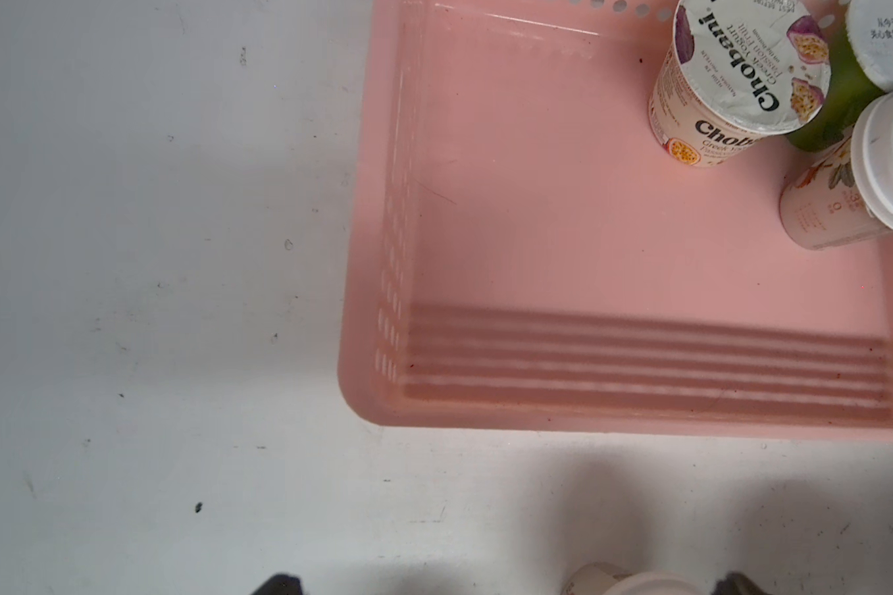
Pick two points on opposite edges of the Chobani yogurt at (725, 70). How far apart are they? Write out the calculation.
Real size ≈ 9.0 cm
Edge pixels: (667, 53), (823, 99)
Size in the image = √((823 - 667)² + (99 - 53)²) = 163 px
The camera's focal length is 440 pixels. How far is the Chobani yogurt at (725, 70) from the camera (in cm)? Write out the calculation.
Depth = focal length · real size / size in the image = 440 · 9.0 / 163 = 24.3 cm
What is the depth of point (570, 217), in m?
0.267
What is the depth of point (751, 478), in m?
0.261
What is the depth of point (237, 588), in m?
0.210
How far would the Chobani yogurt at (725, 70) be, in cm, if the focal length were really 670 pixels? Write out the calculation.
Depth = focal length · real size / size in the image = 670 · 9.0 / 163 = 37.0 cm
